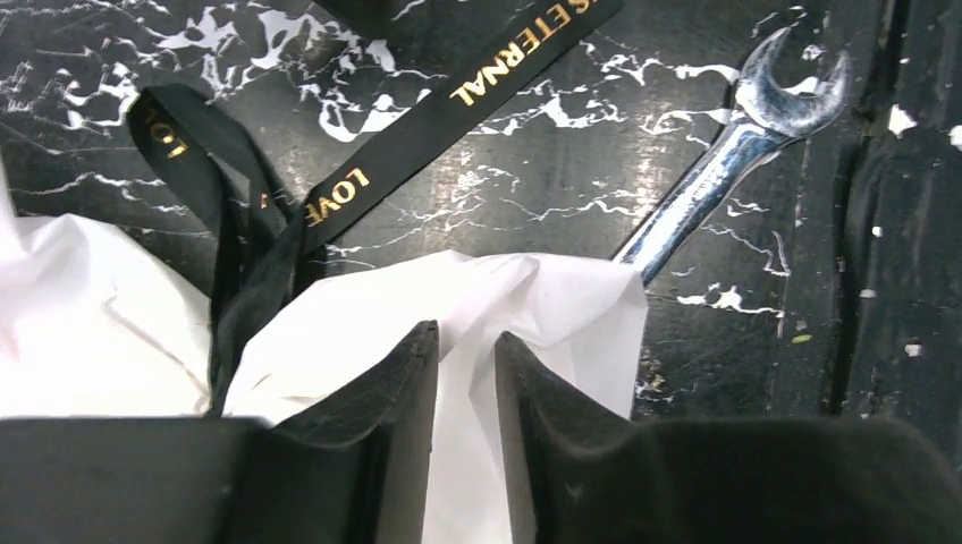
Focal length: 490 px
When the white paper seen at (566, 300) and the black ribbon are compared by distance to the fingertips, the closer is the white paper.
